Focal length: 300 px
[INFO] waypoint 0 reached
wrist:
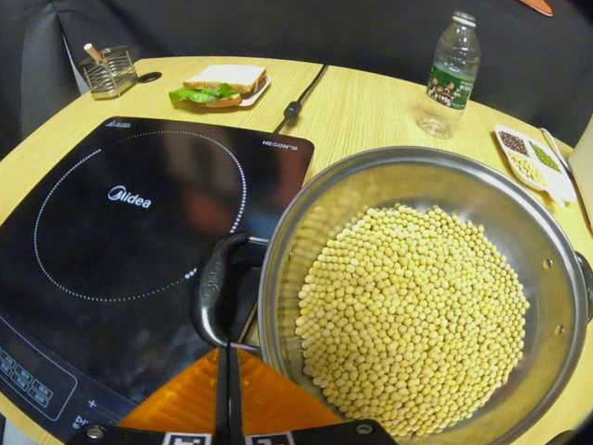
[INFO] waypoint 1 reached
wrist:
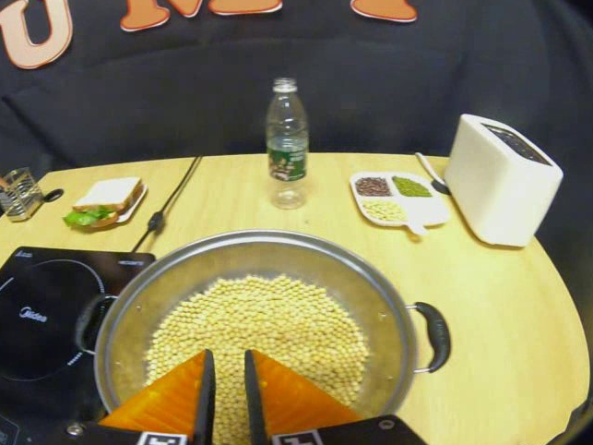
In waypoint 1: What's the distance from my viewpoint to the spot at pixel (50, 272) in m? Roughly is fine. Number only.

0.27

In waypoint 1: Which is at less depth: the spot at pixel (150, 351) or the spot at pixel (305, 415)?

spot at pixel (305, 415)

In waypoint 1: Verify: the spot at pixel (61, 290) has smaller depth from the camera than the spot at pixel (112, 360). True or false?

false

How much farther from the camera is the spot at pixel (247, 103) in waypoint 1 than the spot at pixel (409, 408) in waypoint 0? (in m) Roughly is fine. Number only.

0.45

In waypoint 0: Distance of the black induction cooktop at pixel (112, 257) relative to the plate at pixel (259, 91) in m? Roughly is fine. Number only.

0.34

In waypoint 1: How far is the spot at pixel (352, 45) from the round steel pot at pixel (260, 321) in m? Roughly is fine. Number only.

0.61

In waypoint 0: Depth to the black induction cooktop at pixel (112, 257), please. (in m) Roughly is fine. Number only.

0.17

